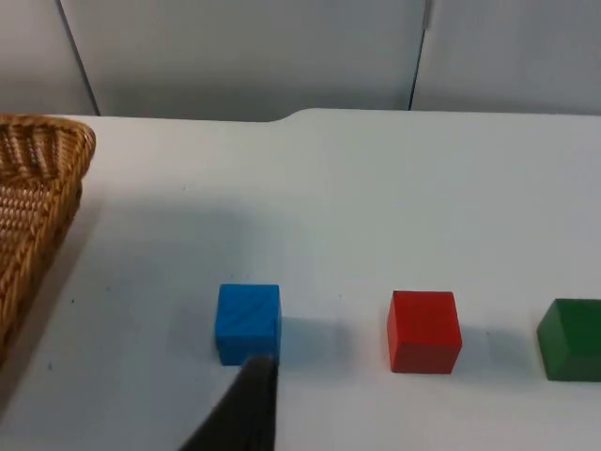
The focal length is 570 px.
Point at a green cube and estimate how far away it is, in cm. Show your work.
Location: (576, 338)
Endpoints: (568, 299), (568, 381)
Size in the image = 381 - 299 = 82 px
Physical size ≈ 6.3 cm
Distance = focal length * physical size / size in the image = 570 * 6.3 / 82 = 43.8 cm
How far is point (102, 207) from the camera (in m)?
0.568
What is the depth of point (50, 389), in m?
0.444
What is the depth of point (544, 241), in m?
0.541
